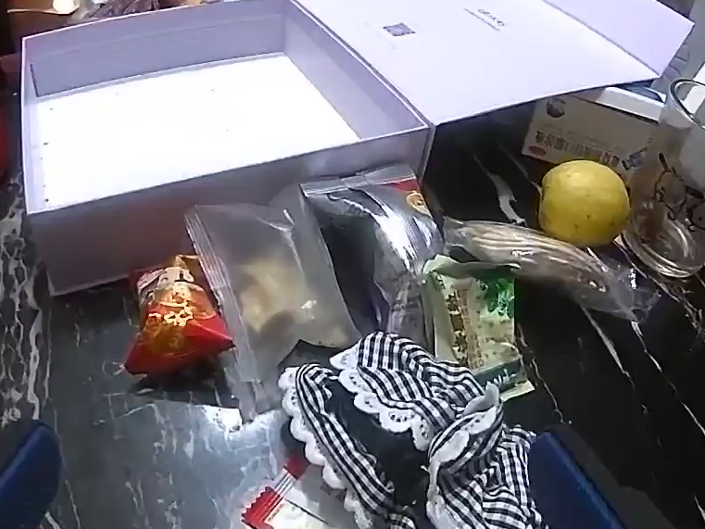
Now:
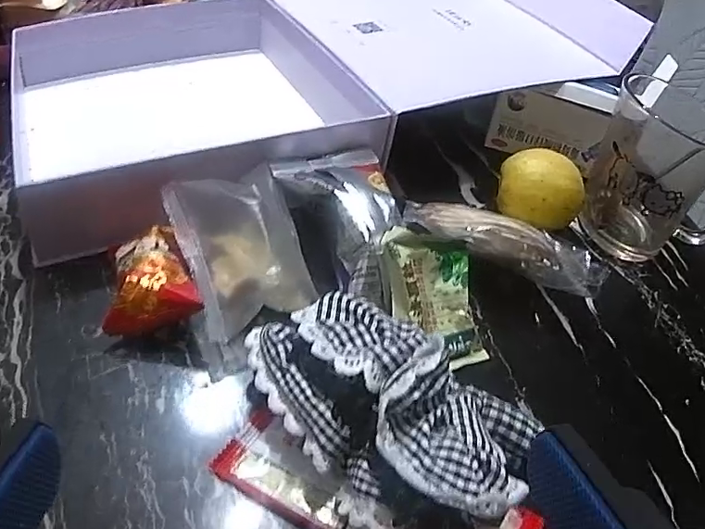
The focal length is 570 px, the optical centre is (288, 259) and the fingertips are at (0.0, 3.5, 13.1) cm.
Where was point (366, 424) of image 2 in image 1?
[413, 483]
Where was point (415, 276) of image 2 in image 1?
[460, 308]
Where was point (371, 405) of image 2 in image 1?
[419, 463]
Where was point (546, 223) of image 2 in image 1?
[589, 240]
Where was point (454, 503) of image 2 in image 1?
out of view
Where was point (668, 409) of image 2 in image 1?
out of view
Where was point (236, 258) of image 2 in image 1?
[268, 288]
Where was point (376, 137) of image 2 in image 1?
[413, 151]
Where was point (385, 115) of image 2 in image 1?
[422, 127]
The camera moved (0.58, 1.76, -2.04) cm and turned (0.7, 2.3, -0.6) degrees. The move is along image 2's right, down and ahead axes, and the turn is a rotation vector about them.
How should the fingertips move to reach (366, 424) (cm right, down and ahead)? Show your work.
Same point in image 1: (413, 483)
Lens distortion: too large to triangulate
Depth: about 20.1 cm
Right of the camera: about 2.9 cm
Down from the camera: about 6.0 cm
From the fingertips = (right, down, depth) - fingertips = (2.9, 6.0, 20.1) - (0.0, 3.5, 13.1) = (2.9, 2.5, 7.0) cm
Between the fingers? no
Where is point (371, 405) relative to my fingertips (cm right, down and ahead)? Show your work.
Same point in image 1: (419, 463)
Lens distortion: too large to triangulate
Depth: about 19.9 cm
Right of the camera = (x - centre x) * depth / focal length = (371 - 288) * 19.9 / 570 = 2.9 cm
Down from the camera = (y - centre y) * depth / focal length = (405 - 259) * 19.9 / 570 = 5.1 cm
From the fingertips = (right, down, depth) - fingertips = (2.9, 5.1, 19.9) - (0.0, 3.5, 13.1) = (2.9, 1.6, 6.8) cm
Between the fingers? no
